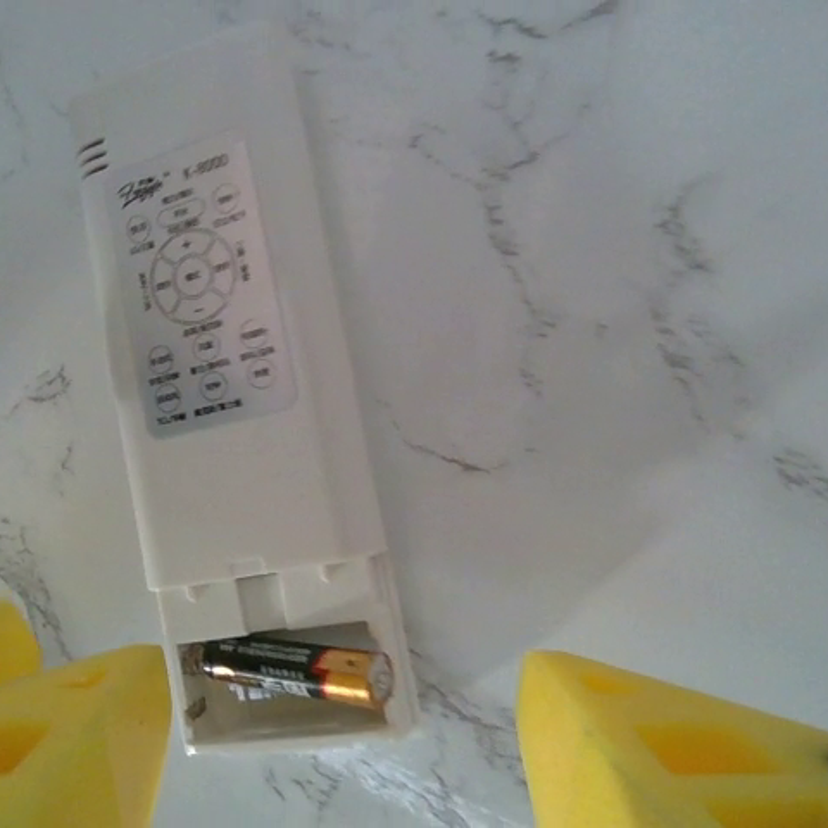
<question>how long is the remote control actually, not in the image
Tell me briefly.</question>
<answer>around 15.1 cm</answer>
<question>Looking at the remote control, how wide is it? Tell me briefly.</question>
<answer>Somewhere near 5.3 cm.</answer>
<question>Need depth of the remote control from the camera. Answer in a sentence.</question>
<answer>It's about 14.2 cm away.</answer>
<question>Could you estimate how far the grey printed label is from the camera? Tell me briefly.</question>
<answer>Depth: 14.5 cm.</answer>
